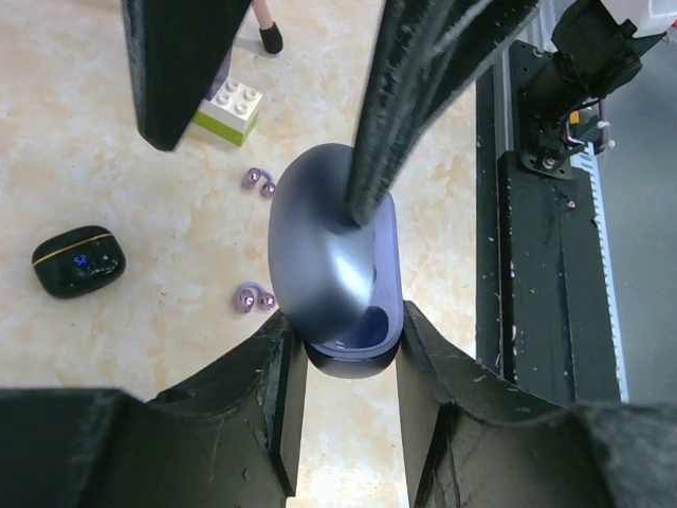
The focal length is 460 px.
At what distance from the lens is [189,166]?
38.4cm

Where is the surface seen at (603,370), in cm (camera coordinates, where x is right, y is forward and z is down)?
(25.5, 42.9, 11.2)

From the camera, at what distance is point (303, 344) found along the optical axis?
12.7 cm

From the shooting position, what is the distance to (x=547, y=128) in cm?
52.1

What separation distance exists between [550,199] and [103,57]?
0.460 metres

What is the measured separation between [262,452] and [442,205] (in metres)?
0.398

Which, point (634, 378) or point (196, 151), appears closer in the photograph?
point (196, 151)

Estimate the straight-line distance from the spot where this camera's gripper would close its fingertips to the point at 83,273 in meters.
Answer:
0.237

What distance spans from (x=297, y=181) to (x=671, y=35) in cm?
87.7

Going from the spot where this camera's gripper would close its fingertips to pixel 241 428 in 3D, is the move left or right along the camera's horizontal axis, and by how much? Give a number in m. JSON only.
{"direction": "left", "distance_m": 0.017}

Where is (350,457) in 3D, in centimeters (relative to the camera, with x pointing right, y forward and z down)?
(0.9, 33.7, 15.1)

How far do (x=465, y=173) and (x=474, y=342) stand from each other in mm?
180

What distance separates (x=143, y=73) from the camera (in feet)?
0.352

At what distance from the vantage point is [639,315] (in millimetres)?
473

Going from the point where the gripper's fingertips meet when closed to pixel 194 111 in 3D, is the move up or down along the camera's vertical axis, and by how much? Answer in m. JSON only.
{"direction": "up", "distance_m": 0.059}

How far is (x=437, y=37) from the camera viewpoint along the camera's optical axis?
3.54 inches

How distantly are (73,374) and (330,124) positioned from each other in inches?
11.83

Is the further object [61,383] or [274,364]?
[61,383]

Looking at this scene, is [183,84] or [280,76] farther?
[280,76]

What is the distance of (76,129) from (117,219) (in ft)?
0.278

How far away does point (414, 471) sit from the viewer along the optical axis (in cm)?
10.0

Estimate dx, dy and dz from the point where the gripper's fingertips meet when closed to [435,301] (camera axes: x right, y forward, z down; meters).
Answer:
(0.083, 0.259, 0.023)

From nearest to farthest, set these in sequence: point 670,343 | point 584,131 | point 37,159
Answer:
point 37,159, point 670,343, point 584,131

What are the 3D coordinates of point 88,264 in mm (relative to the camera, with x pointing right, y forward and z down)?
(-169, 311, 7)

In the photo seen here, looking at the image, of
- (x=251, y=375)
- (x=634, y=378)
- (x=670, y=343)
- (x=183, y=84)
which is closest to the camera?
(x=251, y=375)

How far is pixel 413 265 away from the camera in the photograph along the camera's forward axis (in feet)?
1.363

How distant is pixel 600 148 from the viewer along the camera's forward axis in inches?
21.63
